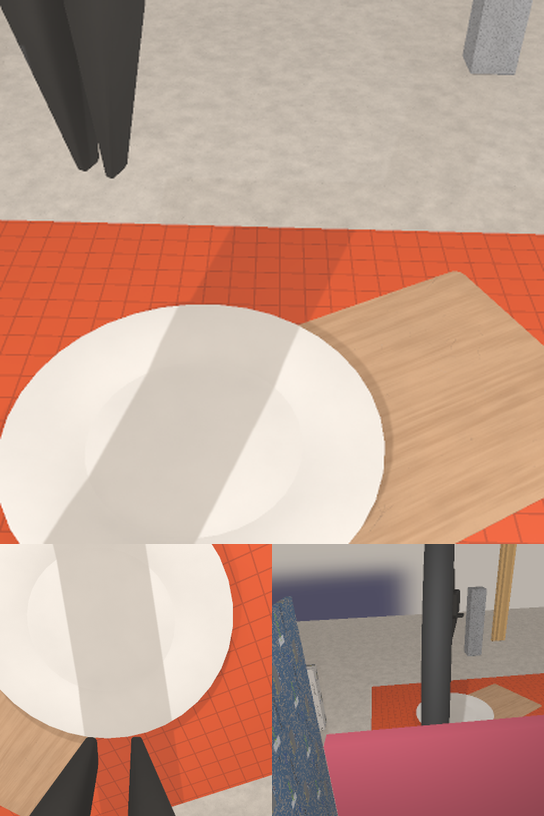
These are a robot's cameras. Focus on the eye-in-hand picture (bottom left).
i need the depth for the plate at [99, 609] -> Roughly 309 mm.
camera to the spot at [262, 629] distance pls -> Roughly 317 mm.
Find the depth of the spot at [64, 621]. -> Roughly 316 mm.
What's the depth of the spot at [189, 694] in this frame? -> Roughly 336 mm.
